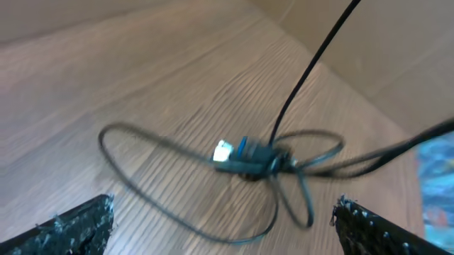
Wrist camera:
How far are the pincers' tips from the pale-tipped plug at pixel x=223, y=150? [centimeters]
29
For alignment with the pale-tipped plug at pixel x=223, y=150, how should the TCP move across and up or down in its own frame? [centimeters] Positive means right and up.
-1, -13
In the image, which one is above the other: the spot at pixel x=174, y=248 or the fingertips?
the fingertips
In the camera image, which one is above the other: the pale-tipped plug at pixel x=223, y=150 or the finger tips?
the pale-tipped plug at pixel x=223, y=150
